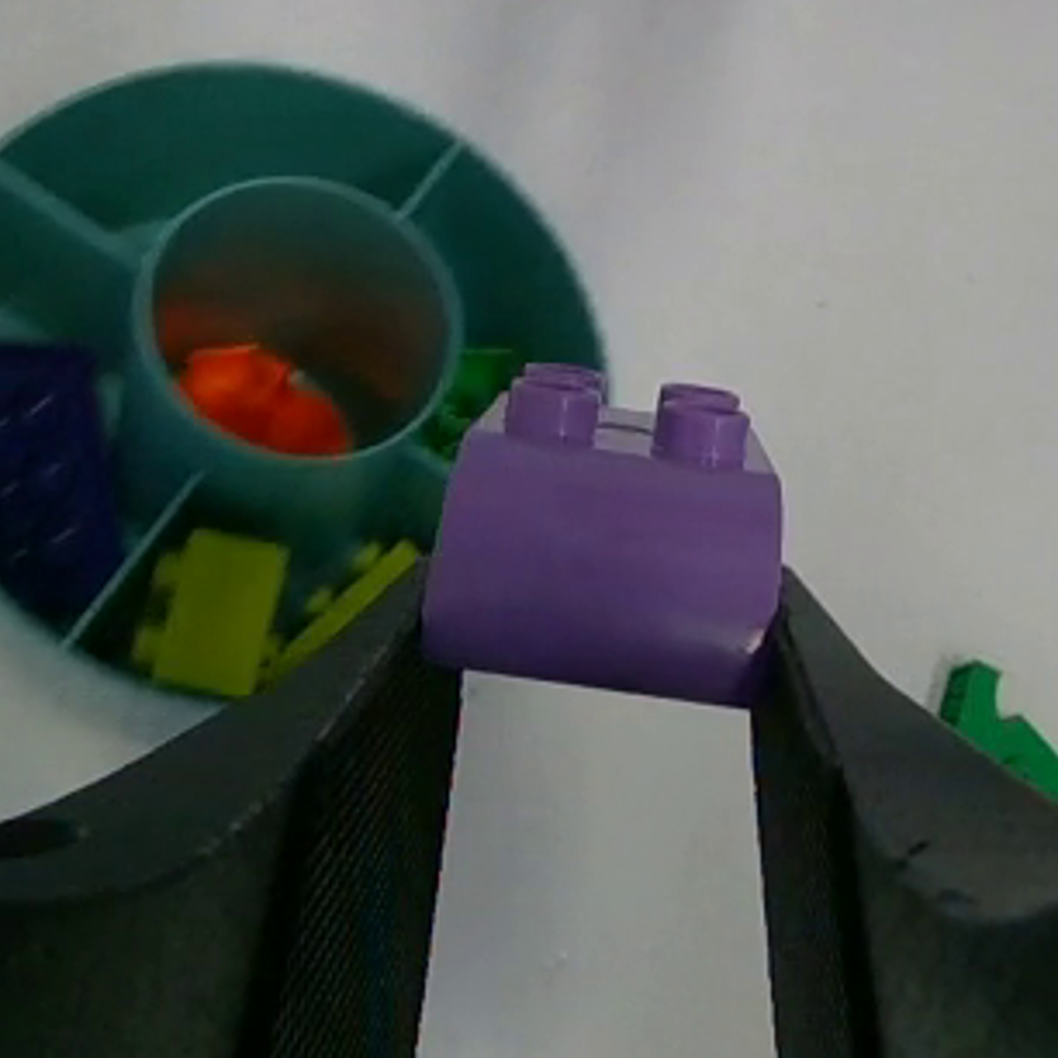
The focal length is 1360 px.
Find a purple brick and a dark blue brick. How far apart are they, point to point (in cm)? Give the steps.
Purple brick: pixel (606, 558), depth ≈ 12.3 cm
Dark blue brick: pixel (32, 454), depth ≈ 29.5 cm
Offset in the image plane ≈ 13.3 cm
Depth offset = 29.5 - 12.3 = 17.2 cm
Distance = √(offset in the image plane² + depth offset²) = √(13.3² + 17.2²) = 21.7 cm
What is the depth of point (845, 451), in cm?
45.2
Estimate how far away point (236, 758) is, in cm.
9.0
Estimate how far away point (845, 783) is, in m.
0.09
